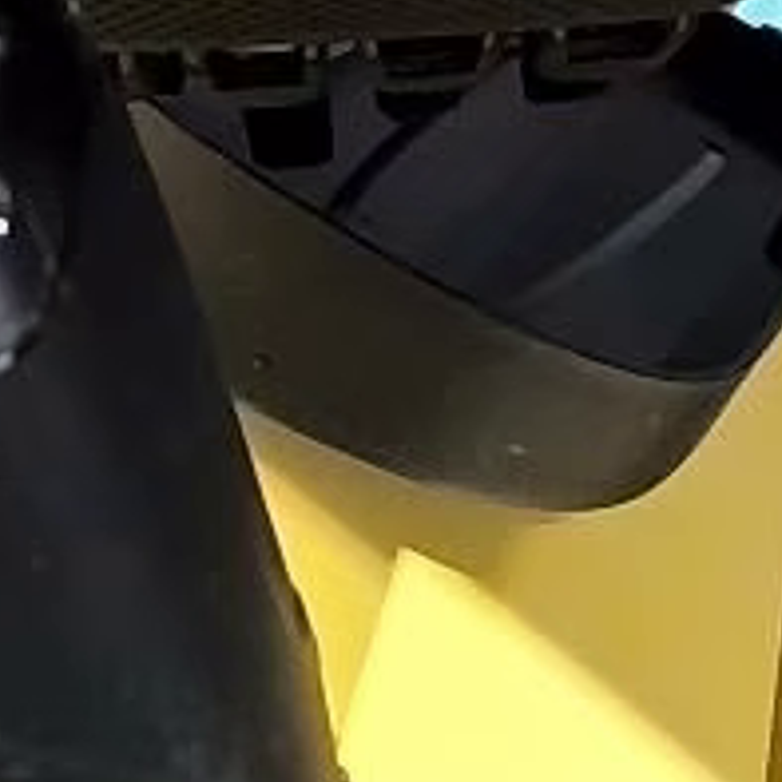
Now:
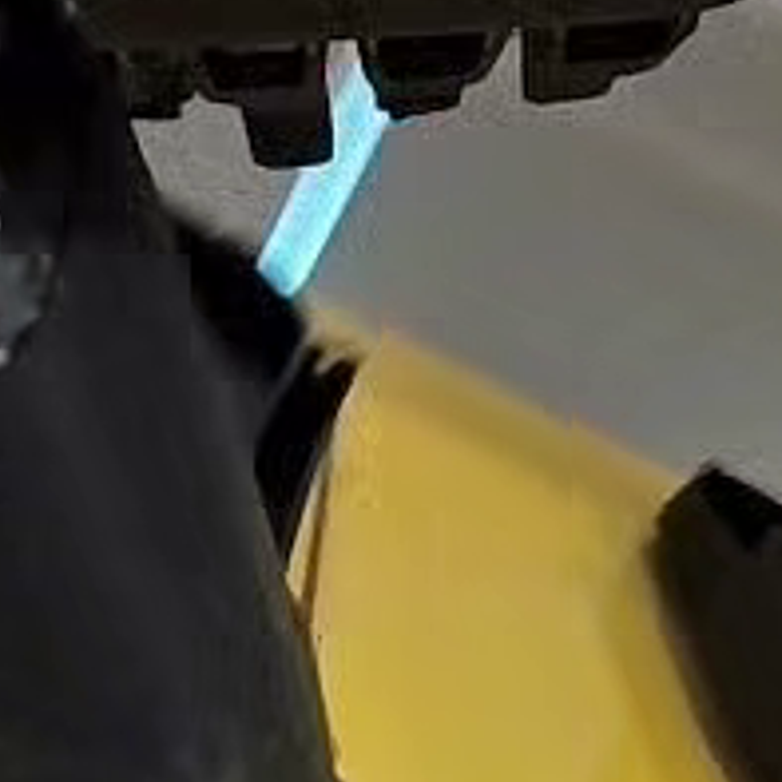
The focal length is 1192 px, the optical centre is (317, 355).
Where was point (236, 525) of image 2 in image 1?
on the gripper
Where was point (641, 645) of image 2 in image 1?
out of view
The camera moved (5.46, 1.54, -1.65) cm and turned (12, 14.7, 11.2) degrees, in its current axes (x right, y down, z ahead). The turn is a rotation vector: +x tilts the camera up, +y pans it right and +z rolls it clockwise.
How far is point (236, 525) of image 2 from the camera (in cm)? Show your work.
Match in image 1: it moves with the camera, so can't triangulate
Depth ≈ 6.7 cm
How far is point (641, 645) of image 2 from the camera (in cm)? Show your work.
Match in image 1: out of view, so can't triangulate
Depth ≈ 38.1 cm
